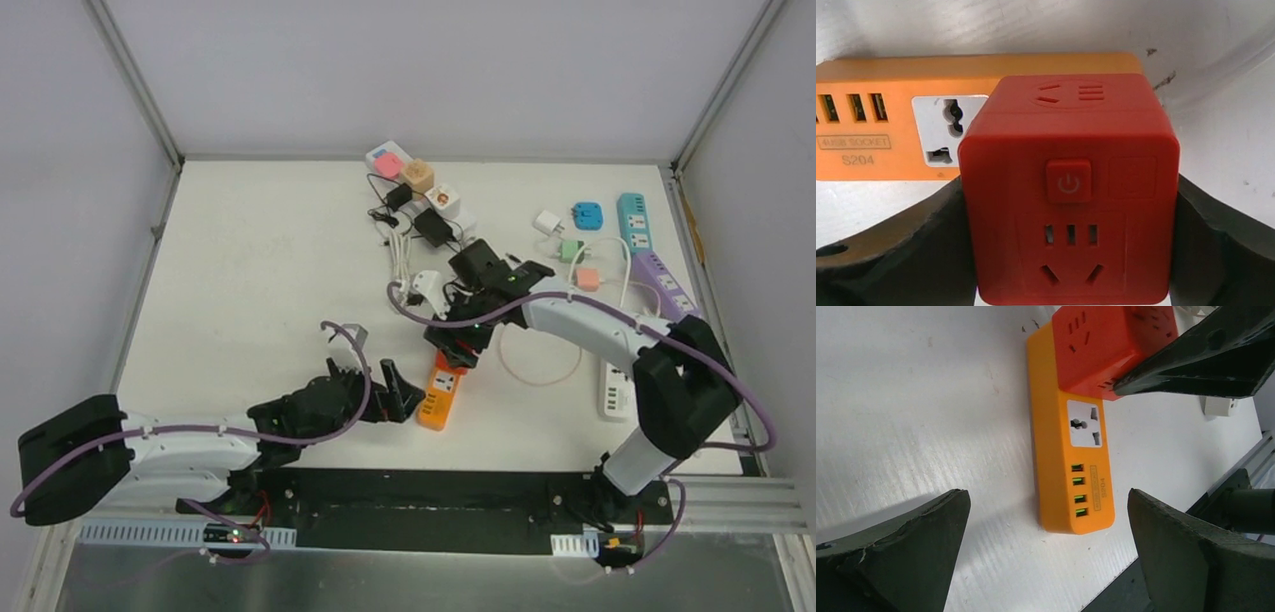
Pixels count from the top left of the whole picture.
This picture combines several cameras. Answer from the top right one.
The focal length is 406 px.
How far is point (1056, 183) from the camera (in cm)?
10.0
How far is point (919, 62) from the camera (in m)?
0.187
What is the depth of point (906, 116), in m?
0.170
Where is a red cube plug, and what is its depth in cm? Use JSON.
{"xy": [1069, 183], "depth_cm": 10.0}
